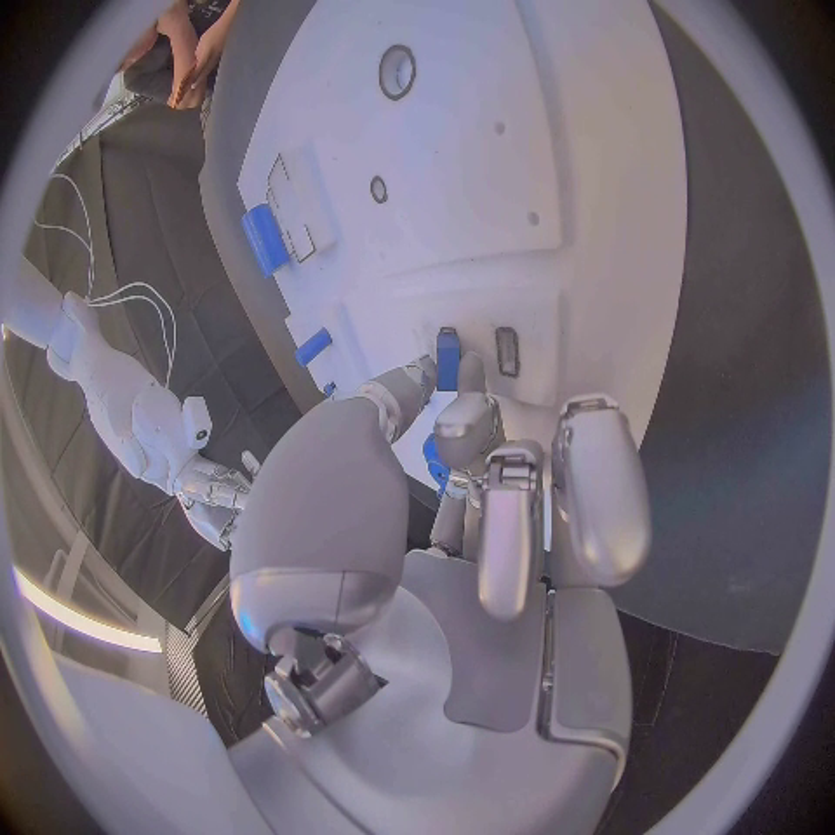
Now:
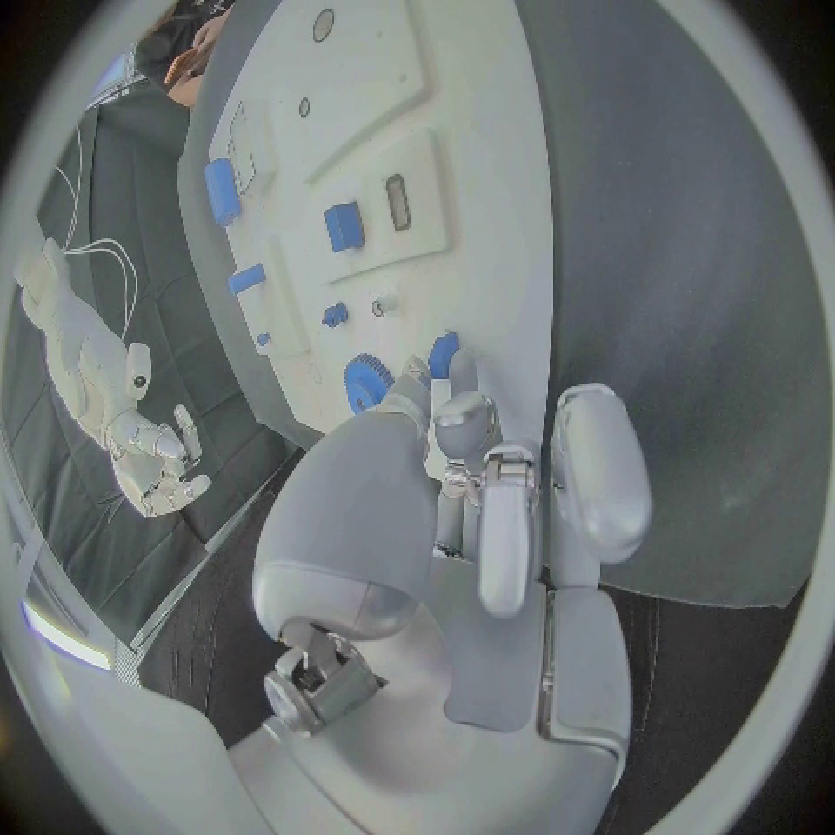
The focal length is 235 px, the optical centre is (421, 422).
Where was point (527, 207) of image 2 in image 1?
[633, 394]
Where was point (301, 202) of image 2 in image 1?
[375, 286]
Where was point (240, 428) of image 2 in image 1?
[285, 420]
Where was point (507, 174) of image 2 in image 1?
[623, 361]
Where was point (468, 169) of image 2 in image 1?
[587, 342]
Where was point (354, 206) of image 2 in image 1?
[453, 332]
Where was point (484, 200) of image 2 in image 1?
[596, 375]
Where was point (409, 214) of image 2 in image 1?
[519, 366]
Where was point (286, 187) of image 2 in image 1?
[352, 260]
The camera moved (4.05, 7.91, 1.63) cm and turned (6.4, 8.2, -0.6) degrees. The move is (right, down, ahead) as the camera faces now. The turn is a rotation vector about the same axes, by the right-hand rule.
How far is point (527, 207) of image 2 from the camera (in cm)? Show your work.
Same point in image 1: (633, 394)
Lens distortion: too large to triangulate
Estimated depth ~ 8.4 cm
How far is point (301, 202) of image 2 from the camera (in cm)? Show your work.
Same point in image 1: (375, 286)
Lens distortion: too large to triangulate
Estimated depth ~ 14.3 cm
